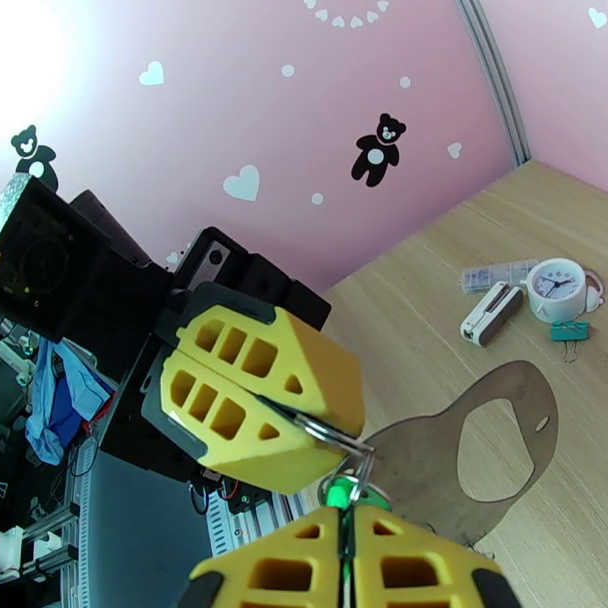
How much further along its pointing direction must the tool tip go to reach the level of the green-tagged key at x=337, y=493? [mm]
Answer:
11mm
